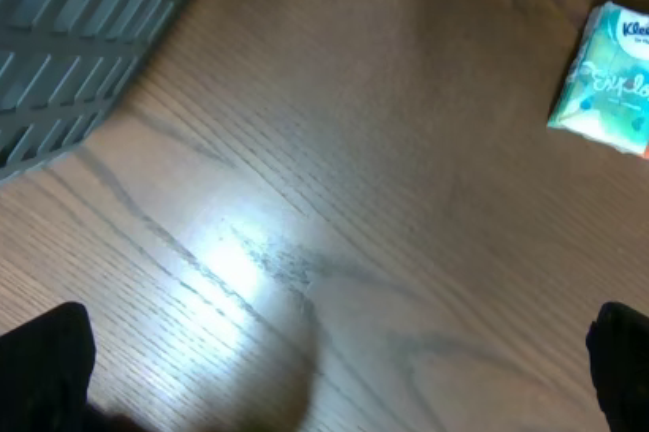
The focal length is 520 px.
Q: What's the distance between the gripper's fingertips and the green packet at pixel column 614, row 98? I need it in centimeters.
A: about 25.3 centimeters
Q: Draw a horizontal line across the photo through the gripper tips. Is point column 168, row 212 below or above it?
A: above
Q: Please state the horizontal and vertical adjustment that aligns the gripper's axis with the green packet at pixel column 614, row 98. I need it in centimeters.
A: 15.5 centimeters to the right, 2.6 centimeters down
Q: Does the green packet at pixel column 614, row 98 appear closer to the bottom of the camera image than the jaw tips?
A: no
